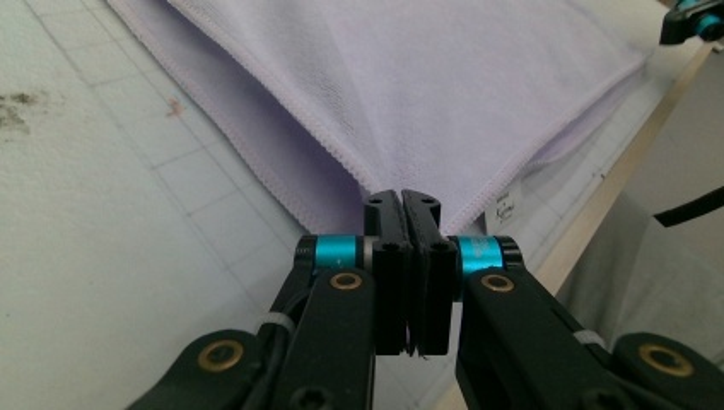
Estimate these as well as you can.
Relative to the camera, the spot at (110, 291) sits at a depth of 10.8 cm.
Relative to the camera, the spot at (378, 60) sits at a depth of 20.7 cm.
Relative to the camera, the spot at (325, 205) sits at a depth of 13.6 cm.
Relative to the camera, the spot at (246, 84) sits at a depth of 16.7 cm.
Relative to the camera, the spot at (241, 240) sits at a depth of 12.9 cm.
